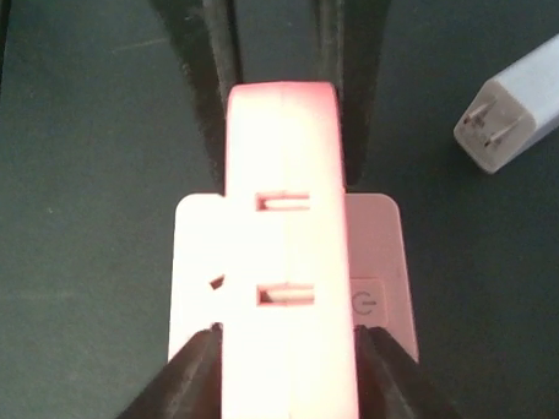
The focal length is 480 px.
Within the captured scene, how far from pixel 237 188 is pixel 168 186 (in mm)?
163

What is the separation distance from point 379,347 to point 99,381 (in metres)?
0.15

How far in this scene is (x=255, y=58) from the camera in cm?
25.2

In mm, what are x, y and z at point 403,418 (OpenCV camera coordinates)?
(18, 29, 69)

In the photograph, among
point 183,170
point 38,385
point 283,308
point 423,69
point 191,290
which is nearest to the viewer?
point 283,308

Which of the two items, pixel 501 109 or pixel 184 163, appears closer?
pixel 501 109

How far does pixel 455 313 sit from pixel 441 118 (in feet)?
0.32

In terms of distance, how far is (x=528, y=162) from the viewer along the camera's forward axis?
232 millimetres

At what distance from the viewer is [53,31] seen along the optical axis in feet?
0.84

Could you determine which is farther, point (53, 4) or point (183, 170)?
point (53, 4)

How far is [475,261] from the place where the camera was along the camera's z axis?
0.21 meters

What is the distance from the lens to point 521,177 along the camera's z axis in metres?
0.23

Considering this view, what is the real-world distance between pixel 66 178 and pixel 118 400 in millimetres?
104

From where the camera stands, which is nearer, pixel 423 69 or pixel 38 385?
pixel 38 385

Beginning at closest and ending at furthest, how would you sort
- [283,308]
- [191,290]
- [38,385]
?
[283,308]
[191,290]
[38,385]

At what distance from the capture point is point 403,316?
11.6 cm

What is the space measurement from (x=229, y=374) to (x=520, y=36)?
0.869 feet

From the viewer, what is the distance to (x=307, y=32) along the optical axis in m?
0.26

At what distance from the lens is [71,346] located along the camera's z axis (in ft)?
0.66

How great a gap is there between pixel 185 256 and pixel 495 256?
0.15 meters

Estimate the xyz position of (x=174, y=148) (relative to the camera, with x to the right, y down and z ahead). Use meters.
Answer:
(-0.051, -0.030, 0.233)

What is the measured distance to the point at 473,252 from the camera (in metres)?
0.22

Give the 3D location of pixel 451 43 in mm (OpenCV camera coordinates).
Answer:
(93, -90, 256)
